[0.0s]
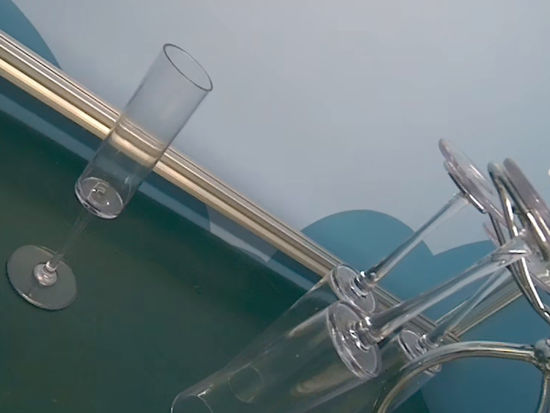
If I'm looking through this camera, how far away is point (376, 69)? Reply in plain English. Its depth is about 660mm.
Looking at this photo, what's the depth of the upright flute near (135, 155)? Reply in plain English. 379mm or so.
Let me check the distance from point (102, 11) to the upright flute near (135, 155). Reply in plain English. Estimated: 244mm.
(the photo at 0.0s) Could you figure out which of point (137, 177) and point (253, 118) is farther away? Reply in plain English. Point (253, 118) is further.
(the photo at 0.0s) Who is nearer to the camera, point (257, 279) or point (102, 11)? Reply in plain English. Point (102, 11).
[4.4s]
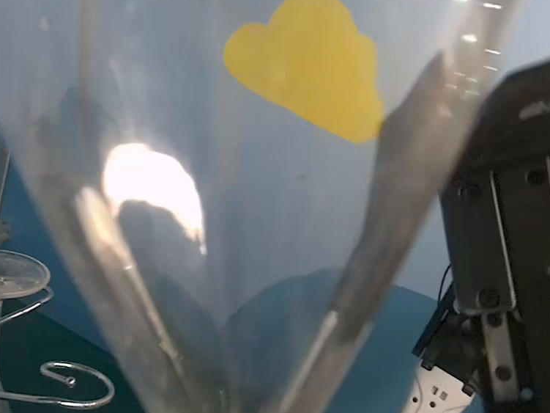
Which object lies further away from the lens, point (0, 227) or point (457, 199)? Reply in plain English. Point (0, 227), I'd say.
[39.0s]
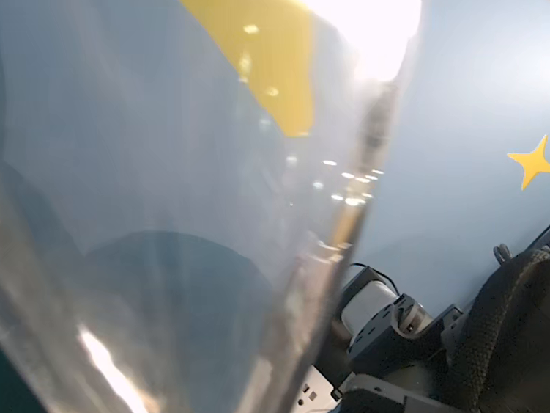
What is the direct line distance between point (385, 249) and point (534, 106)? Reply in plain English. Approximately 260mm.
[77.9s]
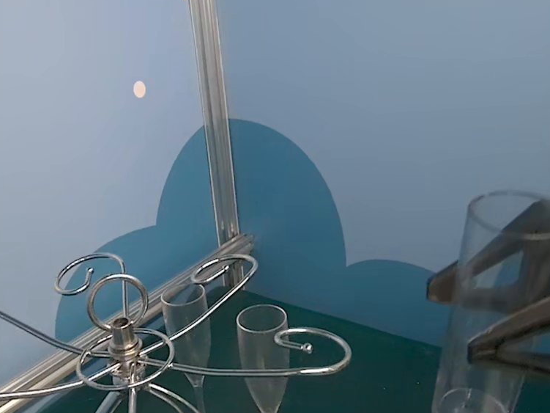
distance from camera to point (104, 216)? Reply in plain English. 773mm, roughly.
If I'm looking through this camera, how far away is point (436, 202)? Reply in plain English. 798mm from the camera.
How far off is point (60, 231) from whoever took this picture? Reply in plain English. That's 707mm.
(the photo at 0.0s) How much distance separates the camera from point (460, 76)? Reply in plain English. Maybe 692mm.
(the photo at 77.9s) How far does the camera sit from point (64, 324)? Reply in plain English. I'd say 731mm.
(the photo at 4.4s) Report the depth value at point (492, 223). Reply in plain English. That's 202mm.
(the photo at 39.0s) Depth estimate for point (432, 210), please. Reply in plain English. The depth is 740mm.
